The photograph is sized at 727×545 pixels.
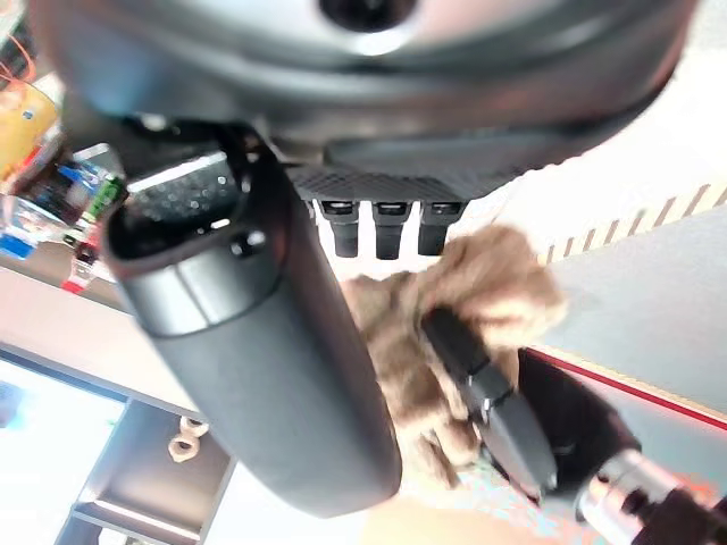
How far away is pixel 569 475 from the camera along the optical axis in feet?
0.64

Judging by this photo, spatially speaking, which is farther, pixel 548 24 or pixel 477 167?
pixel 477 167

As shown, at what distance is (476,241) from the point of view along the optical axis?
0.19 meters

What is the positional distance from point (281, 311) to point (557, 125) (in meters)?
0.05

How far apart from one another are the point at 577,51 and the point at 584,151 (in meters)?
0.02

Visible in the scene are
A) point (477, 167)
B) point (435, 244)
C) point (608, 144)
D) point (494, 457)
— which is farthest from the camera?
point (608, 144)

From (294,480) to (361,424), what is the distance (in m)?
0.02

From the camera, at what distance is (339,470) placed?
86 millimetres

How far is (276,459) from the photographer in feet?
0.25

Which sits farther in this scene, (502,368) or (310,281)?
(502,368)

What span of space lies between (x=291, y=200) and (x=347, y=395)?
1.74 inches

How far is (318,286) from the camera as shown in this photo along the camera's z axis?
0.07m

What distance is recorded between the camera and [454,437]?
0.19 metres

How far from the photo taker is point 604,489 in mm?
186

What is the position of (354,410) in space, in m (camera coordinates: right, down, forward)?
(-0.002, 0.030, 0.081)

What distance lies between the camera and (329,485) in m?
0.09

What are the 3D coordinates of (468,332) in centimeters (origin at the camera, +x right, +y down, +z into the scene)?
(5.4, 2.4, 17.5)

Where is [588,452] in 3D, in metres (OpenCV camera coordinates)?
(0.129, 0.096, 0.196)

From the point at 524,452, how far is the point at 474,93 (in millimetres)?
185

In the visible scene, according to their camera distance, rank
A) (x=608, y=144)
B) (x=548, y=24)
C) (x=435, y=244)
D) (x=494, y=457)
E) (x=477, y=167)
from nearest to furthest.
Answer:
(x=548, y=24)
(x=477, y=167)
(x=435, y=244)
(x=494, y=457)
(x=608, y=144)

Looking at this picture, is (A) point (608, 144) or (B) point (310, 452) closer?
(B) point (310, 452)

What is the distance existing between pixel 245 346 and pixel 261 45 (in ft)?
0.14

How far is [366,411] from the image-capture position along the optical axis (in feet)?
0.28
